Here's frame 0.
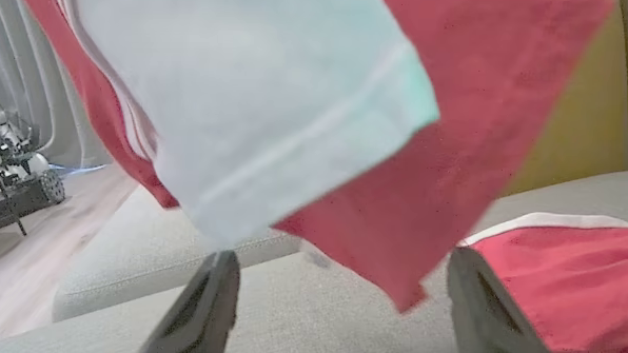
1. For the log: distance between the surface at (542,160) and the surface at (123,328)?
~54.4 centimeters
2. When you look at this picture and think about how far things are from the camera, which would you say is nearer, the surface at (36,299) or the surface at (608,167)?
The surface at (608,167)
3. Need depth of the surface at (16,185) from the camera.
~287.2 centimeters
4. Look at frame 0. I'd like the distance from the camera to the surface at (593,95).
~66.7 centimeters
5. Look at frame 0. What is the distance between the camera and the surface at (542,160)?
~68.2 centimeters
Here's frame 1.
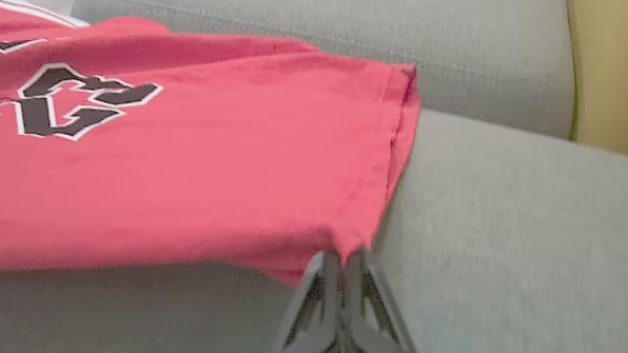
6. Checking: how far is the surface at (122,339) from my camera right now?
~19.4 centimeters
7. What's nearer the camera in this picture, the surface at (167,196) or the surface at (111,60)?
The surface at (167,196)
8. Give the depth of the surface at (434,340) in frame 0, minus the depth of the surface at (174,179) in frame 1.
16.2 centimeters
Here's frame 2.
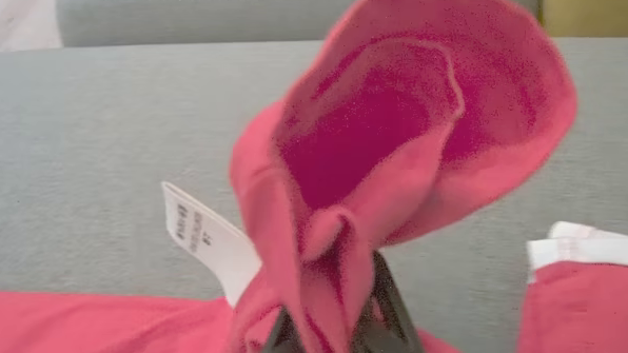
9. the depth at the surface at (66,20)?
~63.9 centimeters
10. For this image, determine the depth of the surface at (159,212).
~31.7 centimeters
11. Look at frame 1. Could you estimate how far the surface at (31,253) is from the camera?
~15.6 centimeters
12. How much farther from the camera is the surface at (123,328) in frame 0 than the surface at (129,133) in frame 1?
27.6 centimeters
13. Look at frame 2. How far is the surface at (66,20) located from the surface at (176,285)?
~48.8 centimeters
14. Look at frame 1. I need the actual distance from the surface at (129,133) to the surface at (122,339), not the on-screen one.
~8.9 centimeters
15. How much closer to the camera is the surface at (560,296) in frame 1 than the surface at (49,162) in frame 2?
13.9 centimeters
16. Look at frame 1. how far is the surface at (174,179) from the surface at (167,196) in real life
~1.3 centimeters
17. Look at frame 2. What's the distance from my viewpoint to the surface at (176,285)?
~28.4 centimeters
